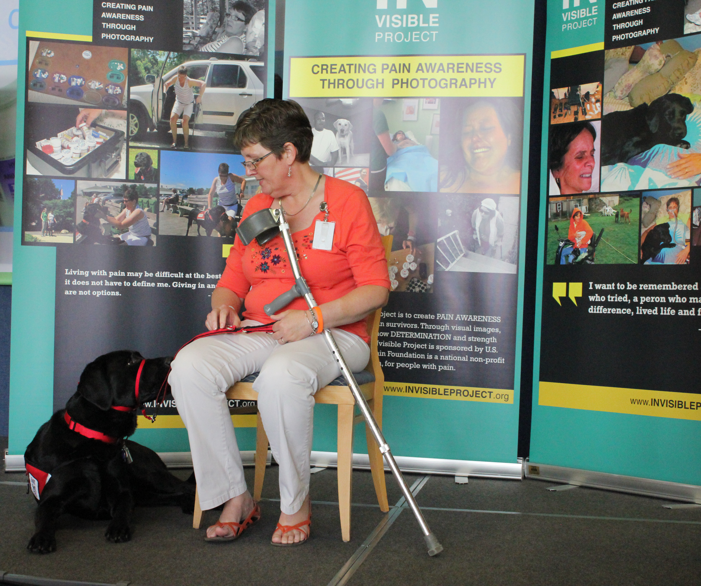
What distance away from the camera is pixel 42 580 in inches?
60.2

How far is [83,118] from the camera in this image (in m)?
2.67

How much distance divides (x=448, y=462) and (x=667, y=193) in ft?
4.85

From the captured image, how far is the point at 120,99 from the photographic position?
8.80 feet

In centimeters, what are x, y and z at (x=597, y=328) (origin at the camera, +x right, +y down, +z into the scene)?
(108, 15, 264)

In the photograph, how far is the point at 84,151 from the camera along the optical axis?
2666 millimetres

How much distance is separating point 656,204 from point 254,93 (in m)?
1.80

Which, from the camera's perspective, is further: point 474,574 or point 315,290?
point 315,290

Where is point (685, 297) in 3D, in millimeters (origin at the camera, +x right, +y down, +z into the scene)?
(1352, 19, 2447)

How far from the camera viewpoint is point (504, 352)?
2.71 m

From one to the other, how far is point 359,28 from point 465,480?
2093mm

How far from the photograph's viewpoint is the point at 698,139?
244 cm

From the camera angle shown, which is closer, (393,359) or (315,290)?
(315,290)

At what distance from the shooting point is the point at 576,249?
2.69 metres

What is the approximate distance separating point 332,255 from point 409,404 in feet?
3.58

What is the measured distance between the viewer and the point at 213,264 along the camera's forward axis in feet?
8.98

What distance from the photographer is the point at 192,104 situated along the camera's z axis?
2707mm

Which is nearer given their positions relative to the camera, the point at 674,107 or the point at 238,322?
the point at 238,322

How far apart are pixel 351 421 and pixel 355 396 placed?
0.09 m

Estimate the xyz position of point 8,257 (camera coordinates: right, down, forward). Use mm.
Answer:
(-1891, -194, 3346)

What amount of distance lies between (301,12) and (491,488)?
7.52 ft

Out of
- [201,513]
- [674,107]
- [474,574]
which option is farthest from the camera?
[674,107]

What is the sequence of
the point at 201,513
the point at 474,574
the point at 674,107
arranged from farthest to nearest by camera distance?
the point at 674,107 > the point at 201,513 > the point at 474,574
